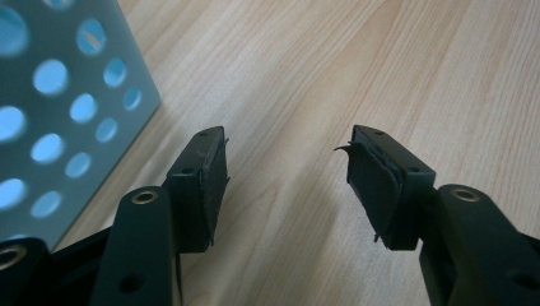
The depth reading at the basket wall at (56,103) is seven centimetres.
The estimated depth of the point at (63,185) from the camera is nine centimetres.
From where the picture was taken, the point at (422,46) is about fifteen centimetres away.
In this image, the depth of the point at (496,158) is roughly thirteen centimetres.
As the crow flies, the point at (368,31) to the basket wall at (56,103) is fifteen centimetres.
